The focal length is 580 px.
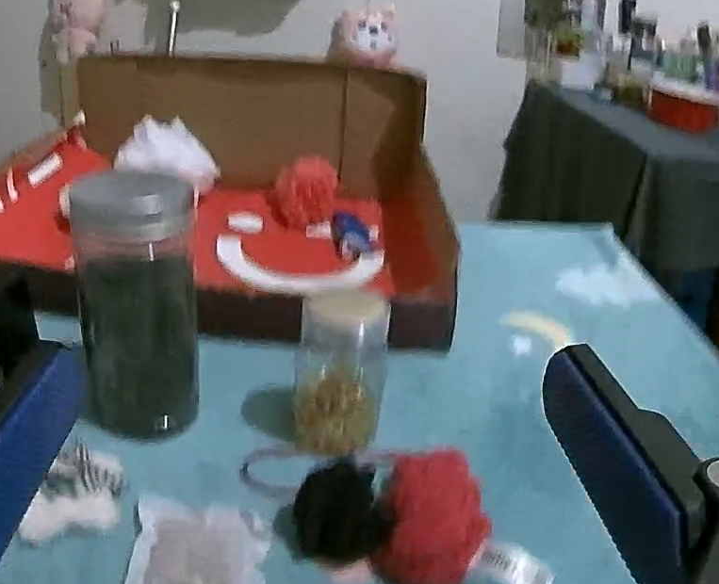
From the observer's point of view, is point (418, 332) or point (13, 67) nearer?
point (418, 332)

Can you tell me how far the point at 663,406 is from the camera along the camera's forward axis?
1.069 feet

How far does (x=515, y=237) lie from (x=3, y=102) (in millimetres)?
1510

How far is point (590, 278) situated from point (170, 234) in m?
0.37

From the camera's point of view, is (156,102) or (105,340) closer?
(105,340)

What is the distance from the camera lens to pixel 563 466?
11.09 inches

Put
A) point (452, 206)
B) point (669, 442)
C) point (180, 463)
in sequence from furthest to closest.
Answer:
point (452, 206) > point (180, 463) > point (669, 442)

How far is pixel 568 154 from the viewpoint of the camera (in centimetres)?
110.3

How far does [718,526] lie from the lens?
0.205ft

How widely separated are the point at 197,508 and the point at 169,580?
0.05m

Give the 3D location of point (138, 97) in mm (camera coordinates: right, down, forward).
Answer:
(-220, -189, 526)

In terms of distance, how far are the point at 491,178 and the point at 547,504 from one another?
1.33 m

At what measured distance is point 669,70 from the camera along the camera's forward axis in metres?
1.23

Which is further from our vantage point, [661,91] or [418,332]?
[661,91]

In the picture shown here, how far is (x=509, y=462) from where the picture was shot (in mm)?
285

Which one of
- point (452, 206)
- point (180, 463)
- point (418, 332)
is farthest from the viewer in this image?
point (452, 206)

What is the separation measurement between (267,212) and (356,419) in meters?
0.30

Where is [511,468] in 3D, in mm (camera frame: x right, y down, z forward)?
(77, 91, 281)

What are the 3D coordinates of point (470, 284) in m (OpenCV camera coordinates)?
(0.088, -0.004, 0.458)

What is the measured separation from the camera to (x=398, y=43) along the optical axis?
1.31 meters

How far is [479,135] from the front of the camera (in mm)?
1447

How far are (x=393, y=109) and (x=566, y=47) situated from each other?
98.7 centimetres

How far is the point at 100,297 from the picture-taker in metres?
0.23
